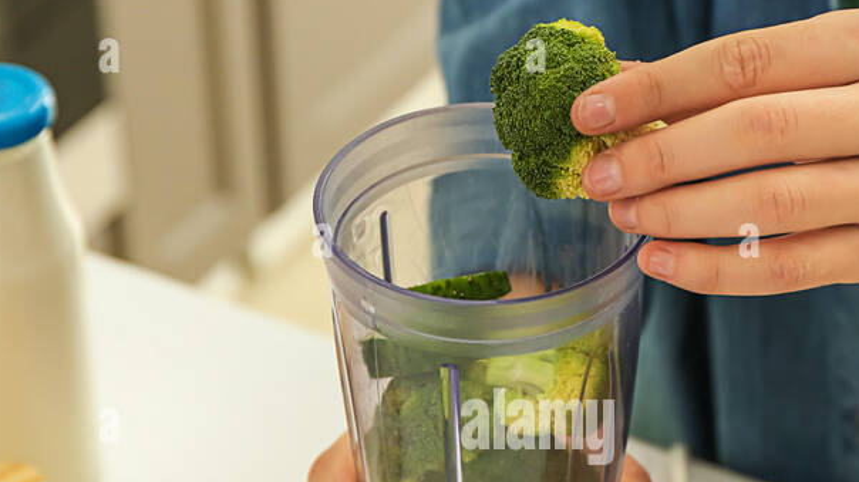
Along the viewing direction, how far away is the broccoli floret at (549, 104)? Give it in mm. Maybe 1042mm.
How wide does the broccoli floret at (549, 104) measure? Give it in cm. Best guess: 5.3cm.
